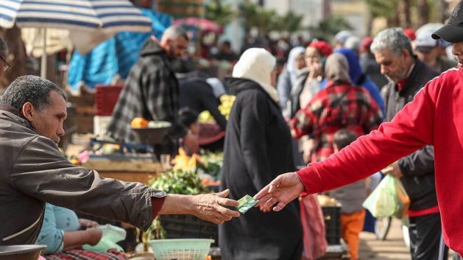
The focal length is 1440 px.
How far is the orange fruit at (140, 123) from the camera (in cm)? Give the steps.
Opposite edges: (130, 122), (149, 122)
Actual size ≈ 17.3 cm
Size in pixels = 149 − 130 = 19 px
Distance from the camera = focal length × actual size / size in pixels = 1440 × 17.3 / 19 = 1311.2 cm
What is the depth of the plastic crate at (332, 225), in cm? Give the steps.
Opposite edges: (331, 206), (333, 245)
Actual size ≈ 34.2 cm
Size in pixels = √((333 − 331)² + (245 − 206)²) = 39 px
Distance from the camera = focal length × actual size / size in pixels = 1440 × 34.2 / 39 = 1262.8 cm
